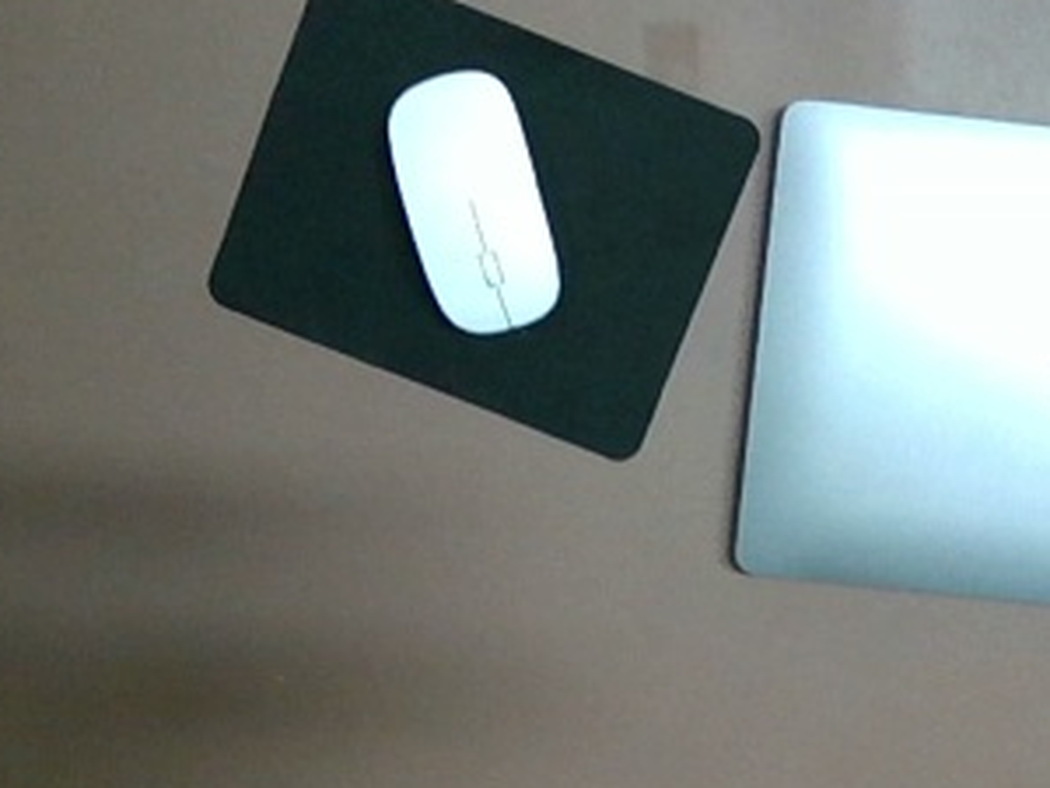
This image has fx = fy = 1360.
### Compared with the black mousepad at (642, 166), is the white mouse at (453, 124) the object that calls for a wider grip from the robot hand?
no

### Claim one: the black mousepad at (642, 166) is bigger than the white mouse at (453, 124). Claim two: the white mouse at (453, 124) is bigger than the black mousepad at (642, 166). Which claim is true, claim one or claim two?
claim one

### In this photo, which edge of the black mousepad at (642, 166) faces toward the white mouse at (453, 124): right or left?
left

